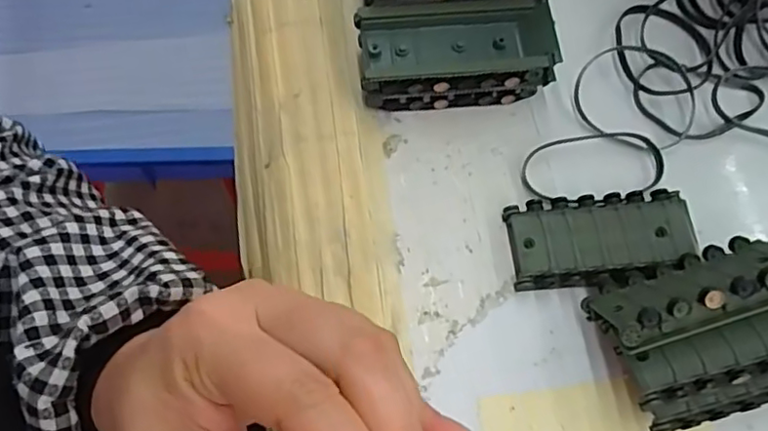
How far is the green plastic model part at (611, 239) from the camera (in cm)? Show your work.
Edge pixels: (509, 247), (694, 231)
Real size ~ 9.2 cm
Size in pixels = sqrt((694 - 509)**2 + (247 - 231)**2) = 186 px
Focal length ~ 590 px
Distance from the camera = focal length * real size / size in pixels = 590 * 9.2 / 186 = 29.2 cm
